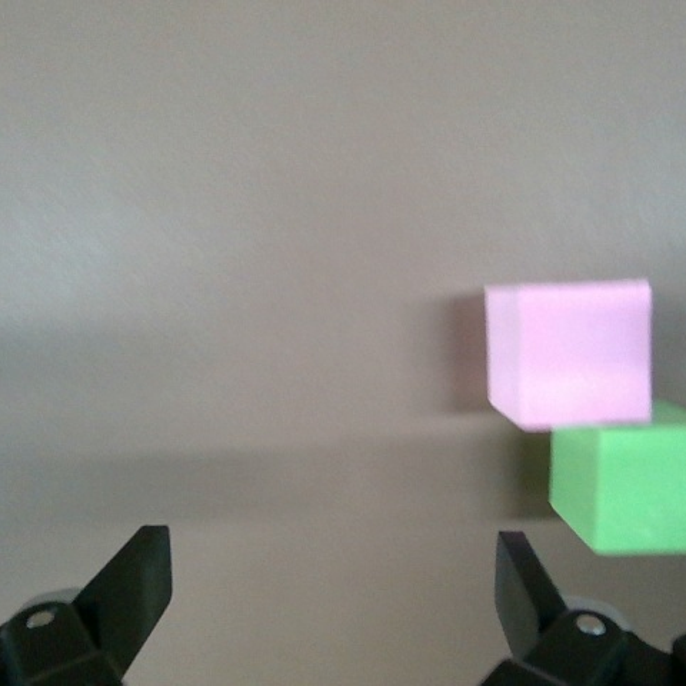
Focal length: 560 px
Measured sideways from the fingers, the position of the green block at column 643, row 488 is 0.137 m right.
The depth at the green block at column 643, row 488 is 0.254 m.
